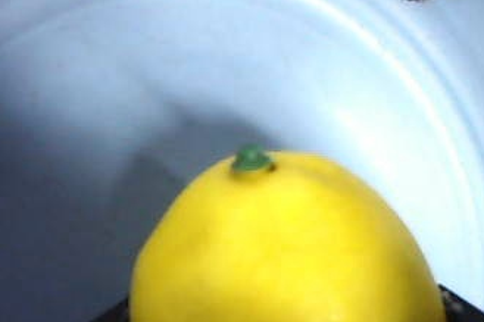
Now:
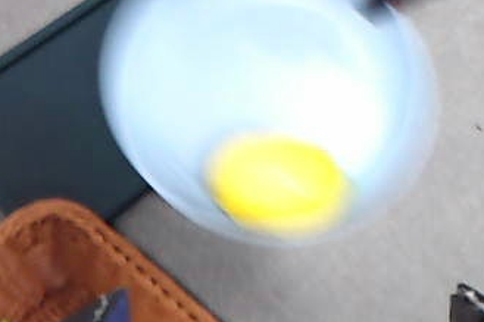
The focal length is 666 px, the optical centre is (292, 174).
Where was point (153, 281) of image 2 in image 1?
out of view
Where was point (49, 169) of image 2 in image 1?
out of view
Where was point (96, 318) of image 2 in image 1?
on the gripper
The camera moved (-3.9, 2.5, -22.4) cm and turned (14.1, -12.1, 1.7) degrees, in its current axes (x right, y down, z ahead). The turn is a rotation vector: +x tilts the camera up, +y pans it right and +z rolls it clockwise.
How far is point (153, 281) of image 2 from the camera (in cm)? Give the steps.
In image 1: out of view, so can't triangulate
Depth ≈ 40.8 cm
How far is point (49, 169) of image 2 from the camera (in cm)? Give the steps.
In image 1: out of view, so can't triangulate
Depth ≈ 49.4 cm
